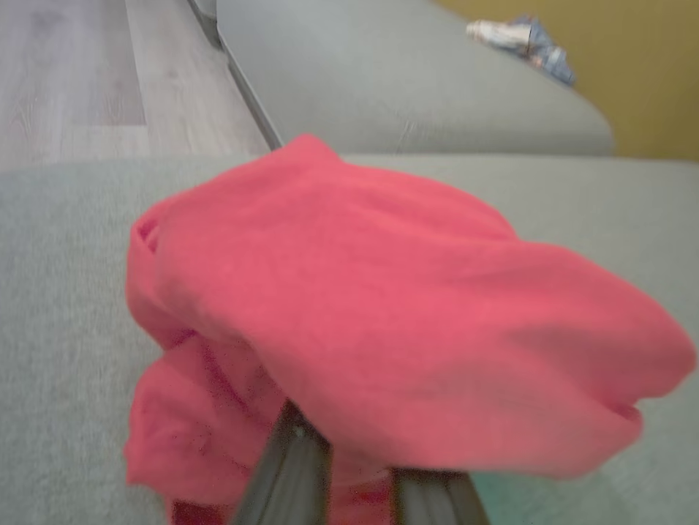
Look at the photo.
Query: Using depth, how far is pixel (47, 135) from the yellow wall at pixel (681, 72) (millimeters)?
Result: ~1336 mm
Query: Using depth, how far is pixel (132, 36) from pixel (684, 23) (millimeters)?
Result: ~1620 mm
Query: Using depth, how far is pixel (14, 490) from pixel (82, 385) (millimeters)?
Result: ~37 mm
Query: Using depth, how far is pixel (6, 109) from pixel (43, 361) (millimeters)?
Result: ~1090 mm
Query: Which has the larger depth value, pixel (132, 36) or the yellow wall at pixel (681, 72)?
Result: pixel (132, 36)
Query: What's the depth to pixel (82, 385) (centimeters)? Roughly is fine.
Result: ~14 cm
